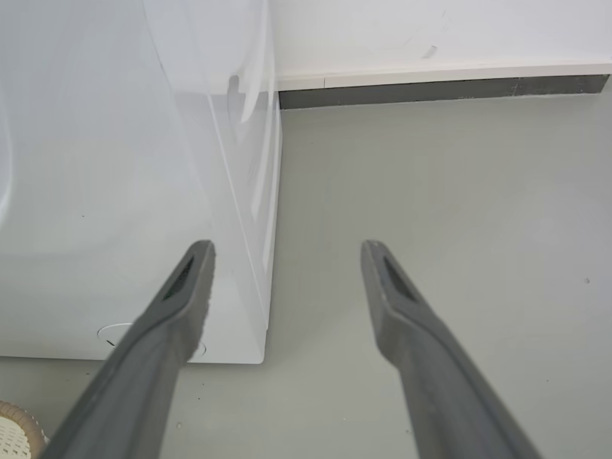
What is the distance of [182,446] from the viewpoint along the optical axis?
0.412 metres

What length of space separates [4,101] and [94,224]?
93mm

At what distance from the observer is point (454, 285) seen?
53.6cm

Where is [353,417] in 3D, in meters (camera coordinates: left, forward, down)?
(-0.054, 0.429, 0.215)

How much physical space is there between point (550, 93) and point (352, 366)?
736 mm

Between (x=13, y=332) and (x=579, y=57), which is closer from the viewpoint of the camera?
(x=13, y=332)

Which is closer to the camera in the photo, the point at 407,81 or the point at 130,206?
the point at 130,206

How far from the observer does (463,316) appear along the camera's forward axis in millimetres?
505

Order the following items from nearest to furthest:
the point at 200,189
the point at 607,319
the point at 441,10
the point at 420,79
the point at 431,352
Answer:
the point at 431,352
the point at 200,189
the point at 607,319
the point at 441,10
the point at 420,79

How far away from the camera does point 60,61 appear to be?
6.10 inches

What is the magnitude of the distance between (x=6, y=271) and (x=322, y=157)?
557 millimetres

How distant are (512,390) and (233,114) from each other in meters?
0.431

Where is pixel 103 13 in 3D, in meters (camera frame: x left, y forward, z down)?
(0.080, 0.141, -0.086)

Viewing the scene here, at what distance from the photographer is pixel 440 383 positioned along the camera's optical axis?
7.0 cm

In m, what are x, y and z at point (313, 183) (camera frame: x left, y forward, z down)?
(-0.013, 0.693, -0.086)

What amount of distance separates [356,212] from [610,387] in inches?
15.58

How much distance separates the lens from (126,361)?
0.229 feet

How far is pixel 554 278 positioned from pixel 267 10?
597 mm

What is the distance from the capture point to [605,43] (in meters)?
0.731

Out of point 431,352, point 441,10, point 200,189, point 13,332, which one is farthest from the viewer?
point 441,10

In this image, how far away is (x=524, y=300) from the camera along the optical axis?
1.691 feet

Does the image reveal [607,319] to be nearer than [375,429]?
No

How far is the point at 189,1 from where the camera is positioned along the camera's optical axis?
0.646ft
